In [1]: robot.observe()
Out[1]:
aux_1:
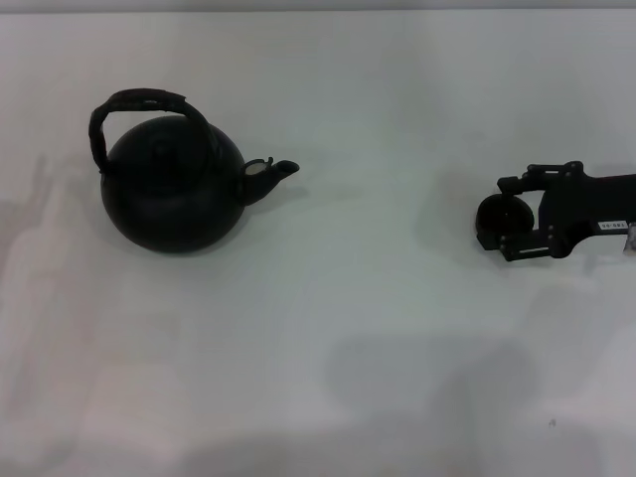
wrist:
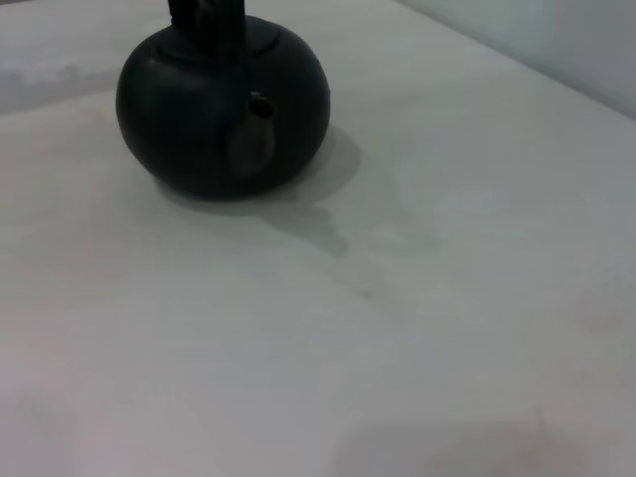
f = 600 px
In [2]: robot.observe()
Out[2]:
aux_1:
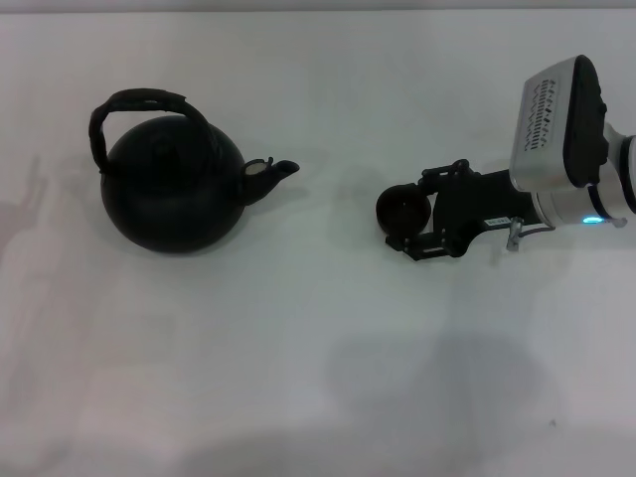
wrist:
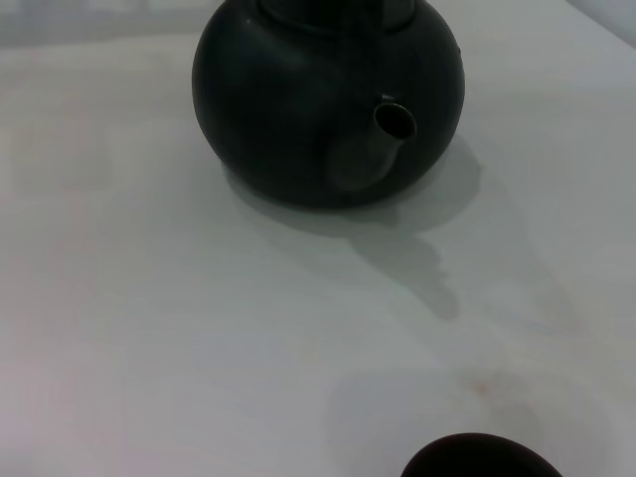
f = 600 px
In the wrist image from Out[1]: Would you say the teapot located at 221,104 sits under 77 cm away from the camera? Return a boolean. true
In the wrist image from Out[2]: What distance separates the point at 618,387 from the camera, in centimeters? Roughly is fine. 23
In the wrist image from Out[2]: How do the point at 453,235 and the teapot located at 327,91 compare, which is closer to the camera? teapot located at 327,91
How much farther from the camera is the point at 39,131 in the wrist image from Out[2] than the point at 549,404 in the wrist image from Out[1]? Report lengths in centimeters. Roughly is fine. 8
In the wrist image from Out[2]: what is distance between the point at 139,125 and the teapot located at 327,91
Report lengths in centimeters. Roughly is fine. 15
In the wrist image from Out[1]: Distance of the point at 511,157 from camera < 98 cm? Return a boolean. true
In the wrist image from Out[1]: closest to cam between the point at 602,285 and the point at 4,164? point at 602,285
